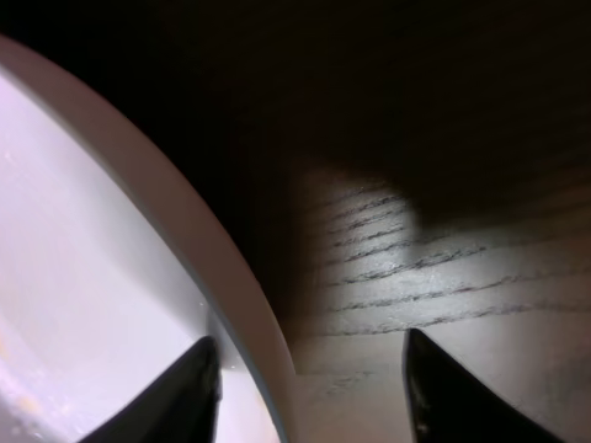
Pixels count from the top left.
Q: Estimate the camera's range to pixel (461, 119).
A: 92 mm.
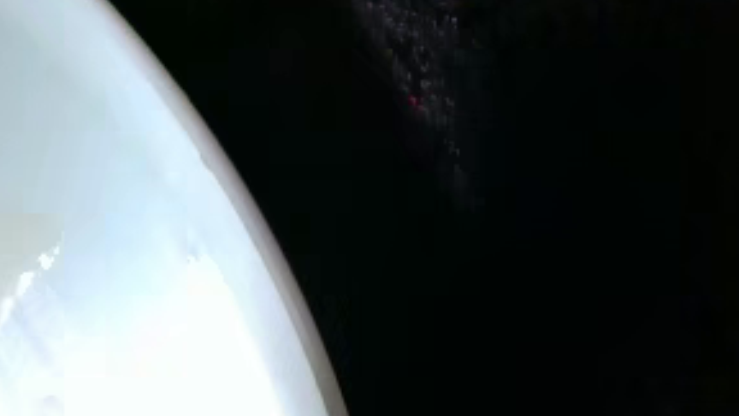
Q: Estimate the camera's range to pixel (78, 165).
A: 98 mm.
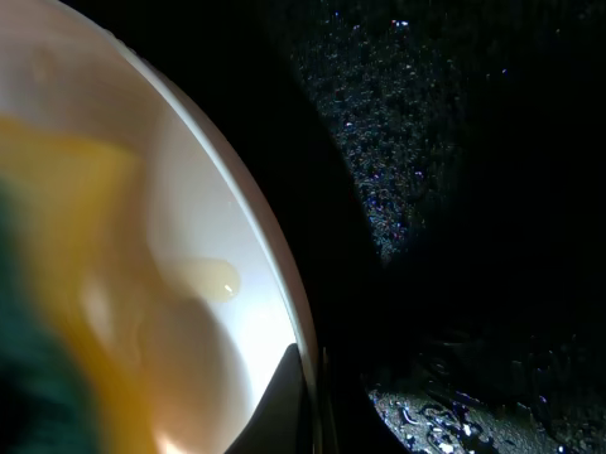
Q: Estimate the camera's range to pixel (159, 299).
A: 115 mm.
